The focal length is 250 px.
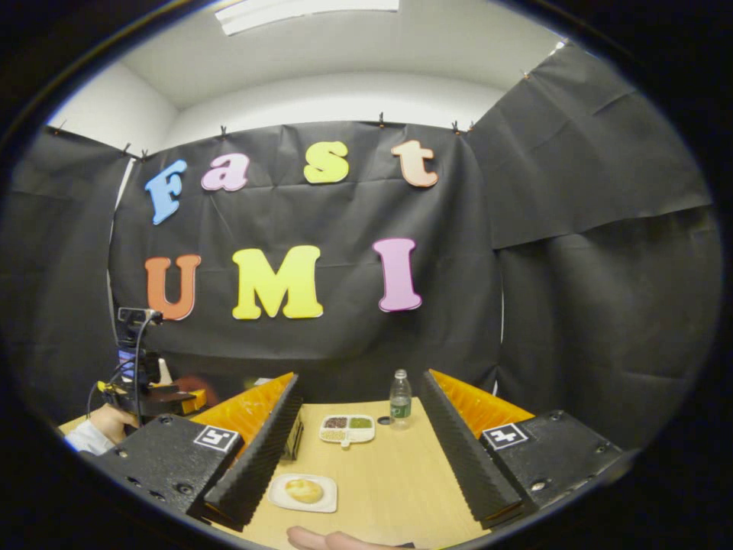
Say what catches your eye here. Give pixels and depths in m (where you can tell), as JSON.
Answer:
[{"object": "bottle", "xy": [400, 399], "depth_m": 0.561}, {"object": "white plate", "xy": [304, 491]}]

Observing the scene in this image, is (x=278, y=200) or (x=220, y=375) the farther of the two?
(x=278, y=200)

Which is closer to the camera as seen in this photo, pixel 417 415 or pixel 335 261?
pixel 417 415

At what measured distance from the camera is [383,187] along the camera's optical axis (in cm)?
99.8

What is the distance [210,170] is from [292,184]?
0.452m

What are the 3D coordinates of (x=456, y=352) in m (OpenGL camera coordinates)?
(0.359, -0.343, -0.875)

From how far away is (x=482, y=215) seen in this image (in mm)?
982

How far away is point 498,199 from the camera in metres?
0.891

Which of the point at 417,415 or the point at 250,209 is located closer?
the point at 417,415

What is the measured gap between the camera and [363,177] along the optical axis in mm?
1016

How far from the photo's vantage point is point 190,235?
0.861 meters

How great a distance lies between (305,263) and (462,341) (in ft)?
2.324

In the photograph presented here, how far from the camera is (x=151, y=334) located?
748 mm

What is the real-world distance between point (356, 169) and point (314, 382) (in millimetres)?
1033

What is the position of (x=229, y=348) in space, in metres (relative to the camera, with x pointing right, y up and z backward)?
(-0.529, -0.323, -0.803)

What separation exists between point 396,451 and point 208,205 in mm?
1258

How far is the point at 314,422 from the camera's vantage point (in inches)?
24.60

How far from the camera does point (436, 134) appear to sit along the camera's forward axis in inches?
42.28
